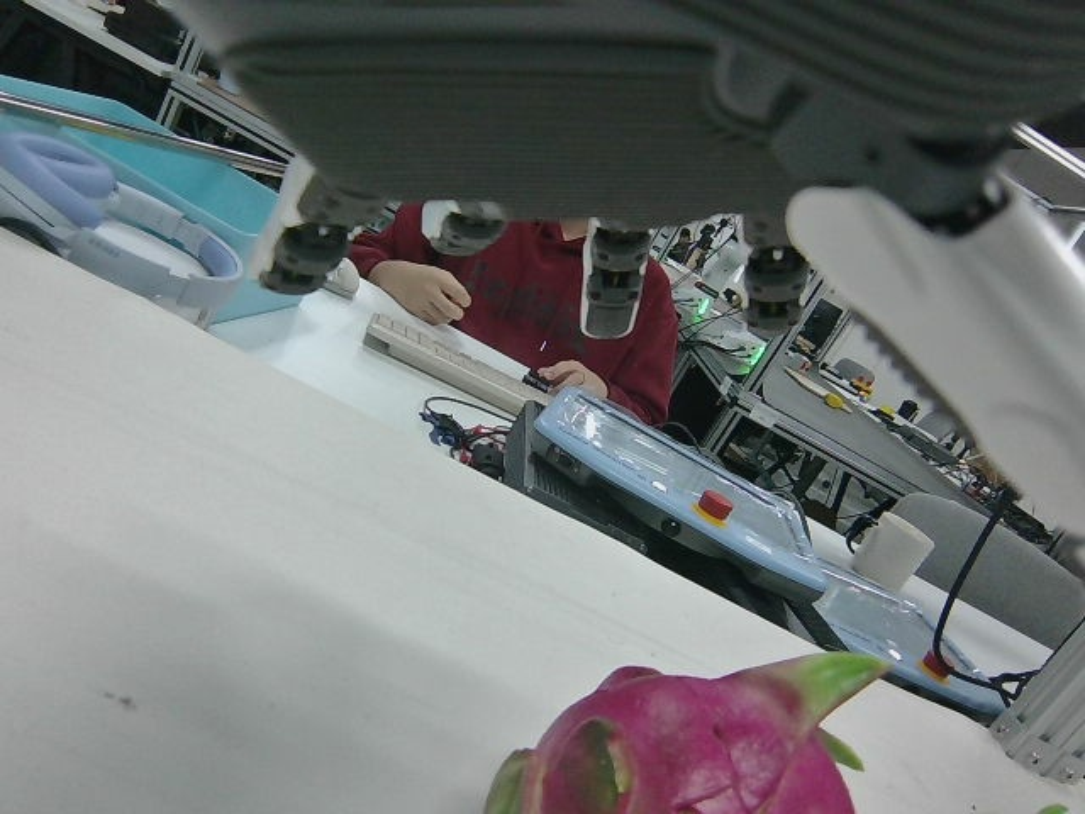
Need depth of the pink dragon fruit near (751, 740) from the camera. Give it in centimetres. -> 23.2
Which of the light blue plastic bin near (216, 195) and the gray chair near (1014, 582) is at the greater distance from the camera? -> gray chair
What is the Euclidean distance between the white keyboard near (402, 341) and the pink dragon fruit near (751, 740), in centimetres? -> 77.0
